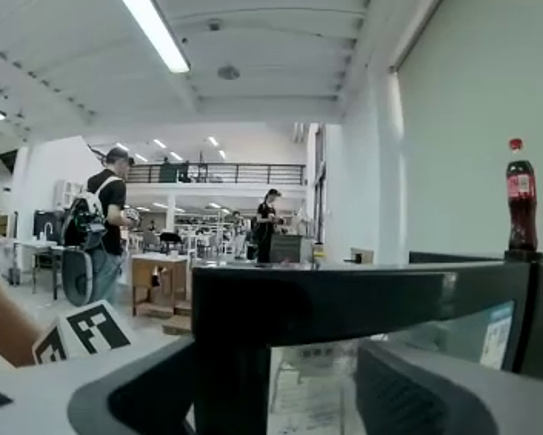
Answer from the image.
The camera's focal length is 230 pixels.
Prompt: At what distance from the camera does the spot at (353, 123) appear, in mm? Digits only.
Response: 2438

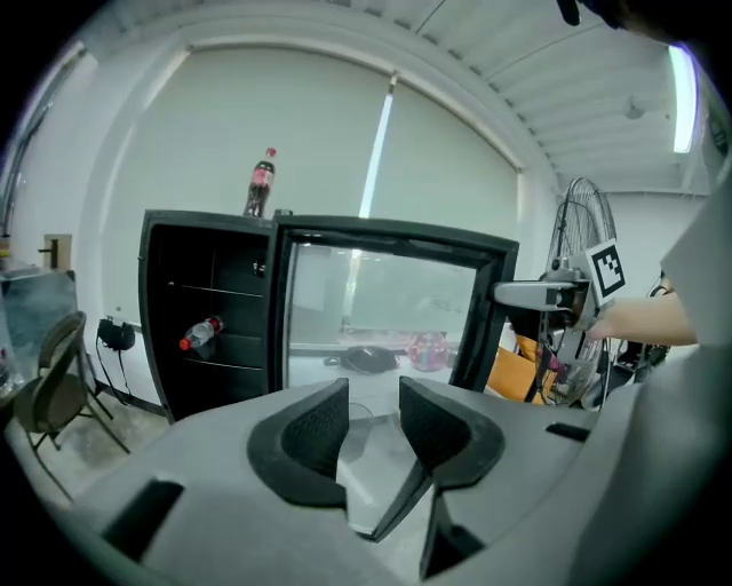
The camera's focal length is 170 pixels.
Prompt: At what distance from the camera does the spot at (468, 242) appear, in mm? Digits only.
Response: 161

